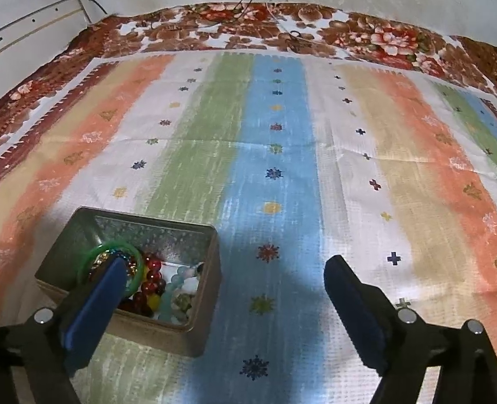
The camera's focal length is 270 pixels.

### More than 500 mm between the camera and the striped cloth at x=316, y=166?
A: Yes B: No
B

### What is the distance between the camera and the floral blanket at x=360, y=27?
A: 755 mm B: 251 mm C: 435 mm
A

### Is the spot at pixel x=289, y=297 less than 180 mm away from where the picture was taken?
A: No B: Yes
A

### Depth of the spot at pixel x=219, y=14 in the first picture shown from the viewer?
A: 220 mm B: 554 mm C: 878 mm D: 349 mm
C

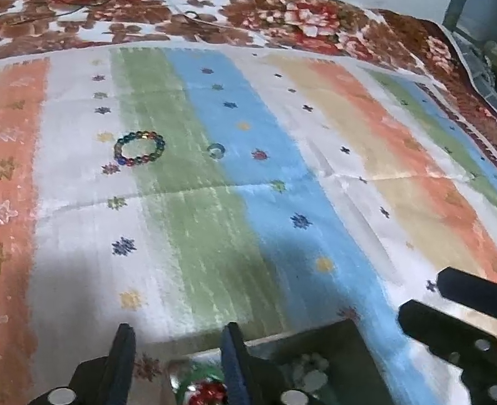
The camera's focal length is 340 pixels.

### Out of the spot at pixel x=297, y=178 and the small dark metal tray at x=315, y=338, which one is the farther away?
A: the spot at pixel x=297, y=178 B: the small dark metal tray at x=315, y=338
A

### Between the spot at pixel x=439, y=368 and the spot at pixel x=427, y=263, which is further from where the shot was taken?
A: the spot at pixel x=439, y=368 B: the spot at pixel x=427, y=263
B

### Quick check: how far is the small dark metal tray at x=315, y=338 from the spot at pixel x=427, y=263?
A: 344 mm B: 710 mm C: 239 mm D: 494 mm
C

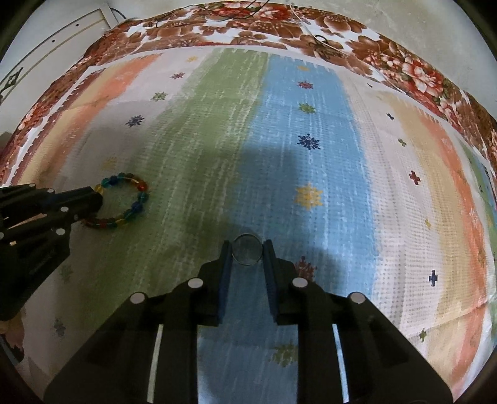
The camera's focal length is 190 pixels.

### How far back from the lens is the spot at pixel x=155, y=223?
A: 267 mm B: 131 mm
B

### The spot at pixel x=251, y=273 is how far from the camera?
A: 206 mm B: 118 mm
B

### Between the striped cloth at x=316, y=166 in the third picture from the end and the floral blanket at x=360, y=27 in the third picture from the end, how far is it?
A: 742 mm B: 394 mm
A

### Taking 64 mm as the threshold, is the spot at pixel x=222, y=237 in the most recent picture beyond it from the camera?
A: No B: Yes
B

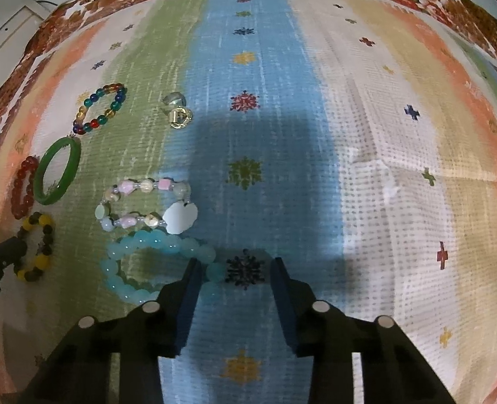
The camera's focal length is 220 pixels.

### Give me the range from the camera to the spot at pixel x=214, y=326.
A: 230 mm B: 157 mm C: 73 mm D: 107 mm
D

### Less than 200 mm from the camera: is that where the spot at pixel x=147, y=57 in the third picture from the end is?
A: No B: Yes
A

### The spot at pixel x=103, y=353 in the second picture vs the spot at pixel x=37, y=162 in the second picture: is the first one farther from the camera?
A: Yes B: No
B

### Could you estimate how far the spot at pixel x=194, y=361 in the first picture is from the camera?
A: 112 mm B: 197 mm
B

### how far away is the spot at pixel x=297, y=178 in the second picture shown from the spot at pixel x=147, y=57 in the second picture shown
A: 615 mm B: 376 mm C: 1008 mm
B

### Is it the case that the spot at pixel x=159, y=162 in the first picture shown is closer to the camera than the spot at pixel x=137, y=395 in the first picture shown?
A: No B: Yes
A

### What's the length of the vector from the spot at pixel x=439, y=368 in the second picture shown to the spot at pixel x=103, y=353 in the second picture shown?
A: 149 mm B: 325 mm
B

